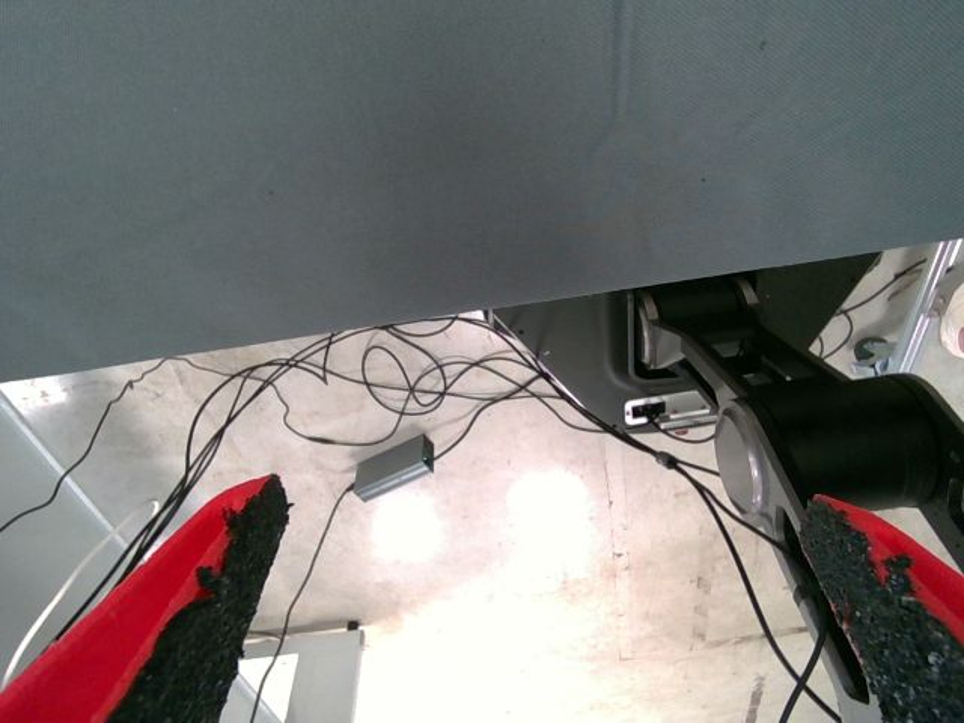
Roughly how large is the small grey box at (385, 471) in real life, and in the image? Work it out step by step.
Real span: about 21.0 cm
Endpoints: (355, 485), (433, 450)
Span in pixels = sqrt((433 - 355)^2 + (485 - 450)^2) = 85 px
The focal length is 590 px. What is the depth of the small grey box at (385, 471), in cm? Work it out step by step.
Depth = focal length * real span / span in pixels = 590 * 21.0 / 85 = 145.8 cm
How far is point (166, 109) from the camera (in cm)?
18.7
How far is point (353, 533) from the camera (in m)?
1.642
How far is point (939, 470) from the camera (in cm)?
49.0
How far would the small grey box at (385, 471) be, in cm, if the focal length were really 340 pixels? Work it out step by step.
Depth = focal length * real span / span in pixels = 340 * 21.0 / 85 = 84.0 cm
